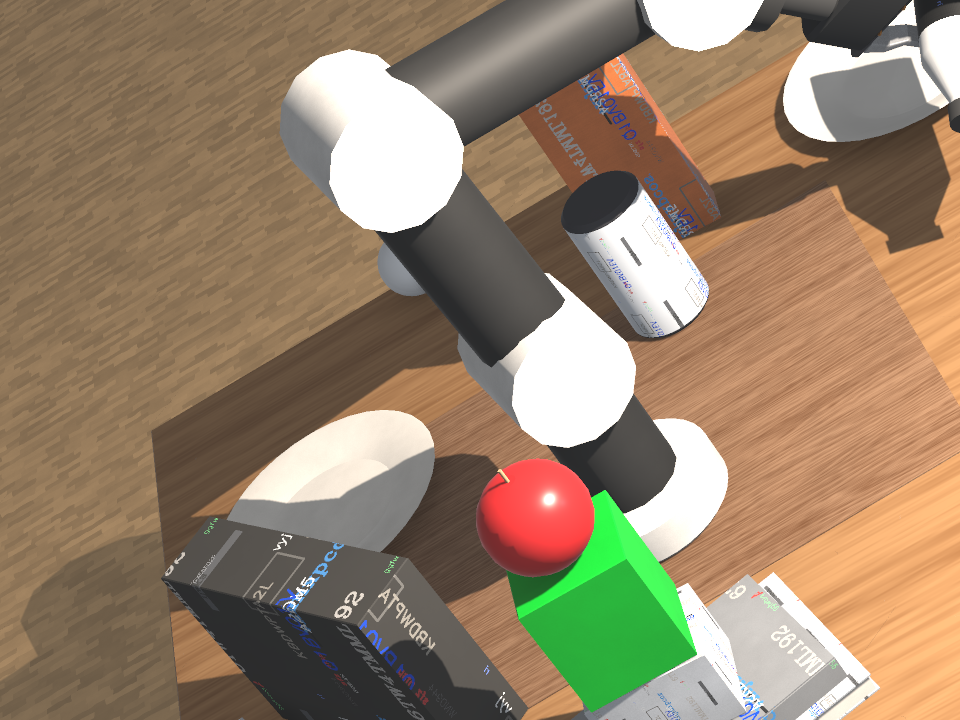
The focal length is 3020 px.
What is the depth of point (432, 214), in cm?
193.6
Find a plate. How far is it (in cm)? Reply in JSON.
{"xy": [345, 481], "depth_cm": 238.2}
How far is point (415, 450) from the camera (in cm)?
234.6
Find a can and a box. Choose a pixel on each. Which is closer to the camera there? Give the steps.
Can: pixel (635, 254), depth ≈ 224.7 cm
Box: pixel (335, 629), depth ≈ 199.3 cm
Compare the depths: 199.3 < 224.7
Answer: box
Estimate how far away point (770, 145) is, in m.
2.41
